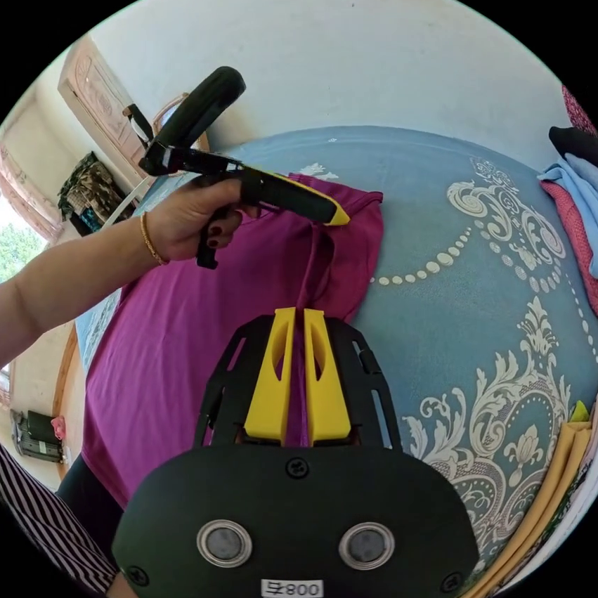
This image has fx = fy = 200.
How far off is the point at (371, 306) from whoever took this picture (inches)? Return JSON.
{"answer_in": 8.0}
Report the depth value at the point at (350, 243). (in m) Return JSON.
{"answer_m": 0.236}
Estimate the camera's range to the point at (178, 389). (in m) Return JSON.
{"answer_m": 0.217}
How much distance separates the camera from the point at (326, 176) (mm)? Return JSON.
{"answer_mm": 351}
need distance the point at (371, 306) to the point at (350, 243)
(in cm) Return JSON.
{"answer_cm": 8.3}
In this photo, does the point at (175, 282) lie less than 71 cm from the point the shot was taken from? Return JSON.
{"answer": true}
